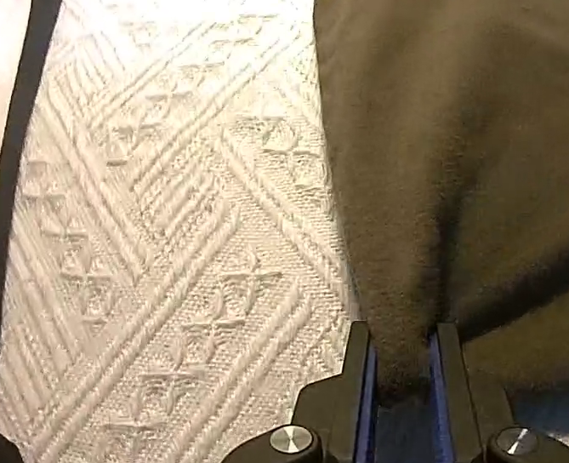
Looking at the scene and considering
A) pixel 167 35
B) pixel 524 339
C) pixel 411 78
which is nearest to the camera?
pixel 524 339

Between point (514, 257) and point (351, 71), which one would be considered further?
point (351, 71)

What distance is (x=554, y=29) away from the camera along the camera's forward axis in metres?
0.16

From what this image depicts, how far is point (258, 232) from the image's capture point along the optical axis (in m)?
0.15

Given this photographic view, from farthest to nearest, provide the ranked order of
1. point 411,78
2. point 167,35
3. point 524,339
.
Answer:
point 167,35 > point 411,78 > point 524,339

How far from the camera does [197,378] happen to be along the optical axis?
132 mm

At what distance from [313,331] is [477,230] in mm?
51

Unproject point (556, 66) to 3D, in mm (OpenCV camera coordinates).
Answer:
(91, -57, 154)

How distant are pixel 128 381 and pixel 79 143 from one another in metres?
0.08

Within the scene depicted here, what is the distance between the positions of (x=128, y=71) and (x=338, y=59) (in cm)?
7.7

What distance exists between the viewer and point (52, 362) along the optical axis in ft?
0.44

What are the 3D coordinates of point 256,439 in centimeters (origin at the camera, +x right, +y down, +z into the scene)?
(-0.6, 3.4, 8.2)

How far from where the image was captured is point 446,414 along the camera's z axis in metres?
0.09

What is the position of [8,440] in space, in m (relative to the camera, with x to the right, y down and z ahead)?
(-0.079, 0.056, 0.122)

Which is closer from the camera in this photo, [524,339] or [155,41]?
[524,339]

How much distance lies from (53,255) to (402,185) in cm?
10.5

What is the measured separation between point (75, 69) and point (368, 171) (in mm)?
120

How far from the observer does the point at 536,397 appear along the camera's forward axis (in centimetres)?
12.2

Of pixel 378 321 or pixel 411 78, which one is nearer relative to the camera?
pixel 378 321

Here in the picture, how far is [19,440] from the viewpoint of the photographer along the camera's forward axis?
12.3 cm

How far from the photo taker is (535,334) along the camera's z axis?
0.12m

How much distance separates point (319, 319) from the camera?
138 mm

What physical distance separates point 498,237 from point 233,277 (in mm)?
73
